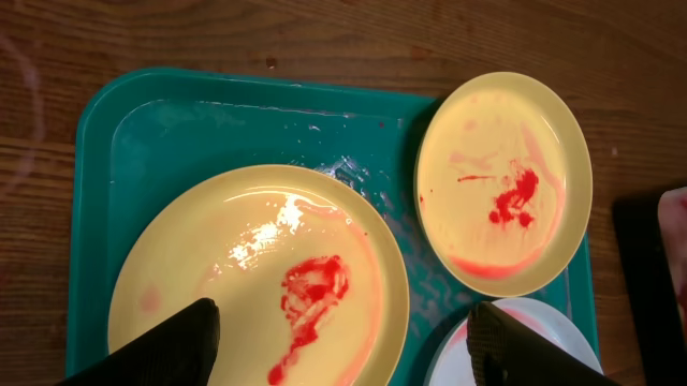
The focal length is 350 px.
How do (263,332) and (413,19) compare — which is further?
(413,19)

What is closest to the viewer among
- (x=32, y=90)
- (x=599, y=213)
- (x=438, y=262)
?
(x=32, y=90)

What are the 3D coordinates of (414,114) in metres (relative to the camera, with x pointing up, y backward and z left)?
(0.066, -0.286, -0.058)

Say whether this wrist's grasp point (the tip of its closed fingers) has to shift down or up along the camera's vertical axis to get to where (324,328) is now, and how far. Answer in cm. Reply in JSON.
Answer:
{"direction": "down", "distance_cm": 6.0}

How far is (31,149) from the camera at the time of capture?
201mm

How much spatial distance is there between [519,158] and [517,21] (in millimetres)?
153

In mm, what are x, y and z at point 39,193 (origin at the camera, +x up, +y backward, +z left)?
(1, -199, 176)

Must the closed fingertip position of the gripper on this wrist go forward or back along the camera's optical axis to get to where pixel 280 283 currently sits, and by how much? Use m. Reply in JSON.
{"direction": "forward", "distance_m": 0.140}

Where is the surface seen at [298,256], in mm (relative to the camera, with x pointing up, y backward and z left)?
(-43, -241, 31)

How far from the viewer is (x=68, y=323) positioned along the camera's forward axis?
0.19 meters

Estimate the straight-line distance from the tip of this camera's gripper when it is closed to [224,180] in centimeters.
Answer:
14.9

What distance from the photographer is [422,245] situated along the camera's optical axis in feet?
0.92

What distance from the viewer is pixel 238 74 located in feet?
0.76

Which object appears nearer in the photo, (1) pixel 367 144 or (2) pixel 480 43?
(1) pixel 367 144

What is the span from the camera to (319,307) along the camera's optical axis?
243 millimetres

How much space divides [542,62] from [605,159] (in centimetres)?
12.9

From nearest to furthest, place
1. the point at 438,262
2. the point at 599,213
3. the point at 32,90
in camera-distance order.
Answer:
the point at 32,90, the point at 438,262, the point at 599,213

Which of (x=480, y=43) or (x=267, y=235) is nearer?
(x=267, y=235)

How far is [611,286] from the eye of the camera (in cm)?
36.1

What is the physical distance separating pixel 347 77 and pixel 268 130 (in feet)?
0.26

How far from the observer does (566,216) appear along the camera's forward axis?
320mm

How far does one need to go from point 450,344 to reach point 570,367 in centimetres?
22.5

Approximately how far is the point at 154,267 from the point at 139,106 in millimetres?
101

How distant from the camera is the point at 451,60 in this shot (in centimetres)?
31.8

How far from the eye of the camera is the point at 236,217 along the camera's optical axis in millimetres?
228

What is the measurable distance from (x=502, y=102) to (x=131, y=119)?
11.14 inches

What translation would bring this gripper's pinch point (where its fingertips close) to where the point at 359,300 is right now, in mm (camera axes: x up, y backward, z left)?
(-44, -158, -12)
